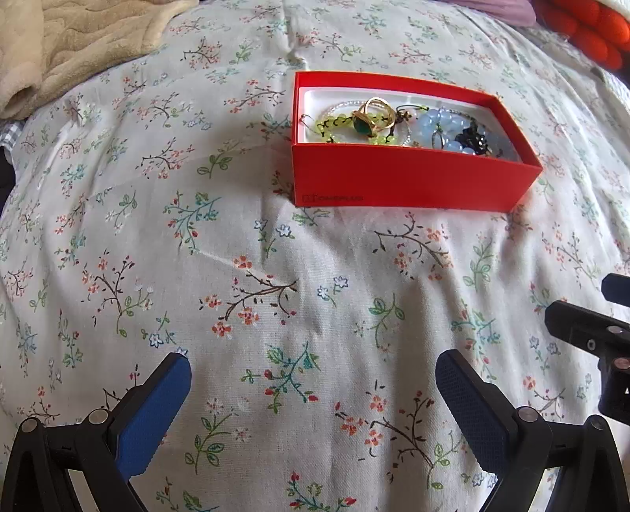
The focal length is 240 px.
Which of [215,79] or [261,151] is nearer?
[261,151]

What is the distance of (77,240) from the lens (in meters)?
0.198

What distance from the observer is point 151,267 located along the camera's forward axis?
0.177 metres

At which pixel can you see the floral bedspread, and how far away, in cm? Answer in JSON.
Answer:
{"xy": [244, 244], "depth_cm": 18.1}

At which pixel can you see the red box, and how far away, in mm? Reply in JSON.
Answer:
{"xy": [409, 179], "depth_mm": 172}

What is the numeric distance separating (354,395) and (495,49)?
50.5 cm

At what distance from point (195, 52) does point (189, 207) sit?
0.879ft

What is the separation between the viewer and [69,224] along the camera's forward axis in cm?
21.1

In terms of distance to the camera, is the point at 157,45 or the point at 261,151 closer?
the point at 261,151

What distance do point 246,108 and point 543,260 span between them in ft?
0.959

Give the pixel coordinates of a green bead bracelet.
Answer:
[335,126]

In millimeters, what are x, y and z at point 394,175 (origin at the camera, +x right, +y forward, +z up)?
(50, 170, 56)

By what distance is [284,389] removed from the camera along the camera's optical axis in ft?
0.480

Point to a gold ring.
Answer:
[372,117]

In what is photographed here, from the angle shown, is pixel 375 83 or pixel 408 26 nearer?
pixel 375 83

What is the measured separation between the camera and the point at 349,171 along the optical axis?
0.168 meters

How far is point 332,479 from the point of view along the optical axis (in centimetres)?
12.4

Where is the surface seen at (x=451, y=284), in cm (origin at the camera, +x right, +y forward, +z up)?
(8.8, 17.2, -1.3)

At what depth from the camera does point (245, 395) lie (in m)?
0.144

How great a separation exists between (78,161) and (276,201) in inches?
11.62

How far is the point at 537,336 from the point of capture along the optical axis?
0.156 meters
